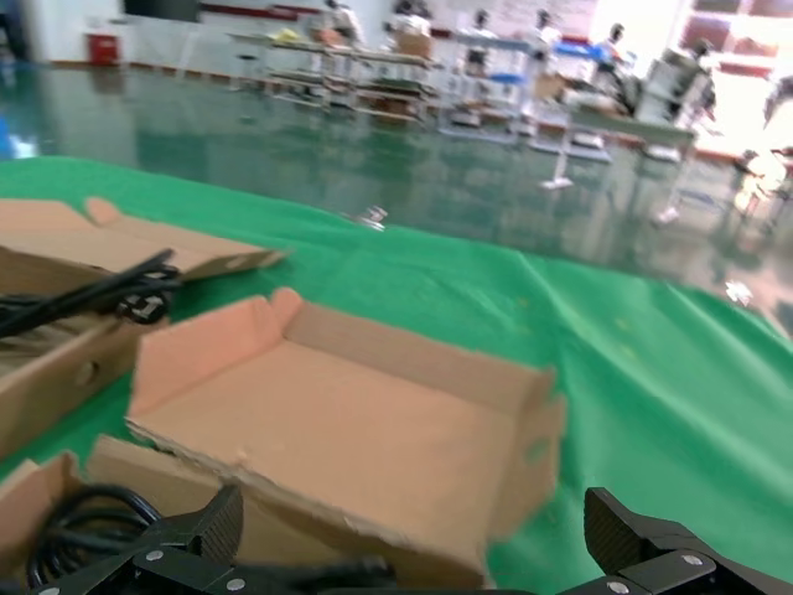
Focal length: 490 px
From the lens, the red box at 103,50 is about 212.5 in away.
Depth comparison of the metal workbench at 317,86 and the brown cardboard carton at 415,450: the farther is the metal workbench.
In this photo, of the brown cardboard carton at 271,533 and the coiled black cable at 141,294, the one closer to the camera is the brown cardboard carton.
